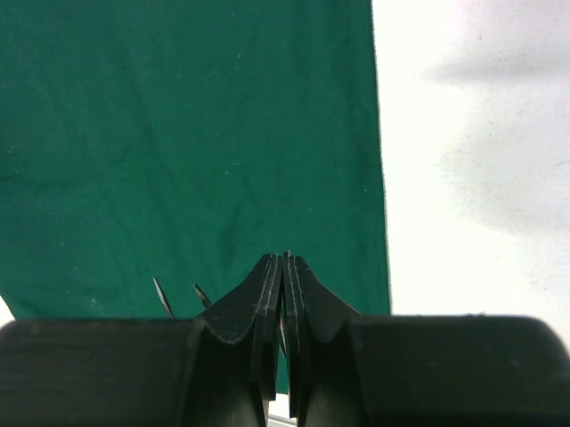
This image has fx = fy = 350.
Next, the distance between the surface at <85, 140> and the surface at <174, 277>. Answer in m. 0.17m
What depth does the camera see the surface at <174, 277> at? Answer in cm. 39cm
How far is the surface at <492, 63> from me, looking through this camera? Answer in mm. 201mm
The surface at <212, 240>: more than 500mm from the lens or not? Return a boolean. False
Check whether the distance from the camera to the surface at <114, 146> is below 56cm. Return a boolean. True
